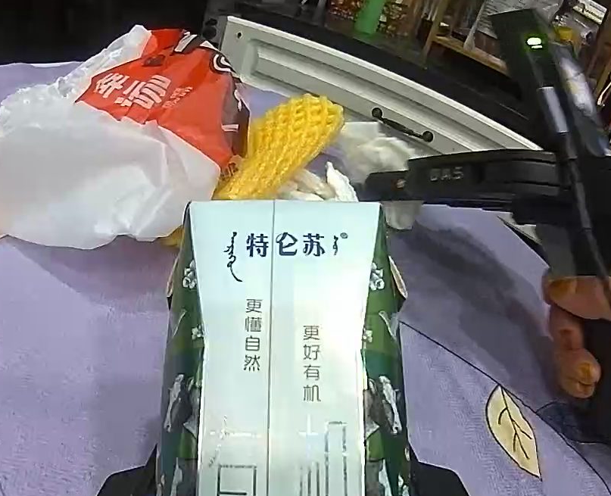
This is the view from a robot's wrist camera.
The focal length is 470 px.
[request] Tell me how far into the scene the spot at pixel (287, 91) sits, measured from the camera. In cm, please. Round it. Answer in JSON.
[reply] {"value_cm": 83}
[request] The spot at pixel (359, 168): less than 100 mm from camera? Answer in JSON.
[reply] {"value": false}
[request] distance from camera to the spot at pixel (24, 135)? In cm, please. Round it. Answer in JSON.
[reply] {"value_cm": 18}
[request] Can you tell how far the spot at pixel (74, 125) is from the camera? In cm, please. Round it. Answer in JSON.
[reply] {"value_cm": 18}
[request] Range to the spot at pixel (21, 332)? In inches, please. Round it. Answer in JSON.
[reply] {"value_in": 6}
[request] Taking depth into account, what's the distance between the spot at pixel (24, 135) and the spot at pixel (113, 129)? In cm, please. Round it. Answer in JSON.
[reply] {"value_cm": 5}
